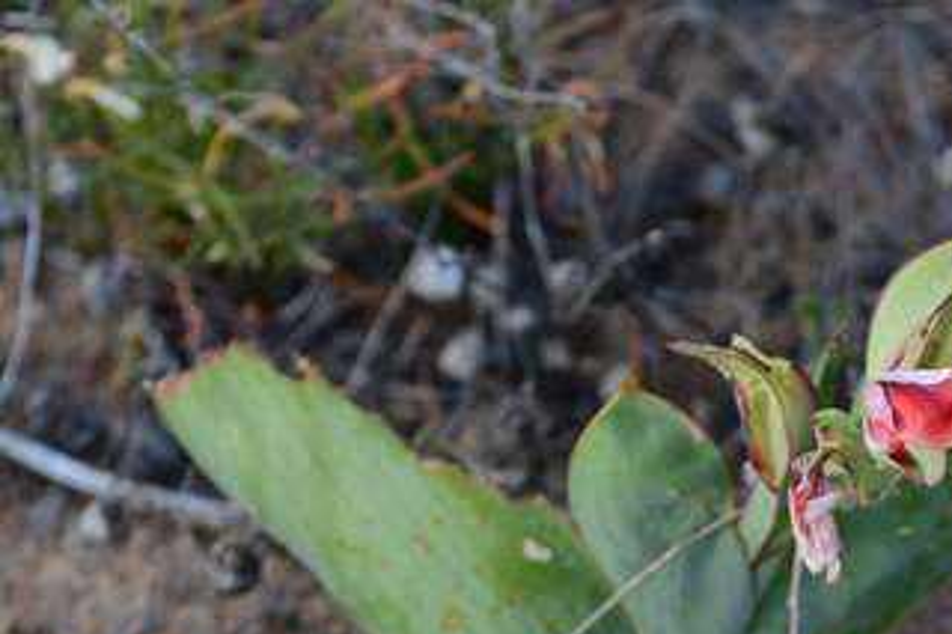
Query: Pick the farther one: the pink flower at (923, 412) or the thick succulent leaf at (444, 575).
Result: The thick succulent leaf
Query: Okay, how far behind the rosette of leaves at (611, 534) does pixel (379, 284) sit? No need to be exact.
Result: About 19 centimeters
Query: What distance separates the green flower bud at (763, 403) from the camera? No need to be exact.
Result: About 54 centimeters
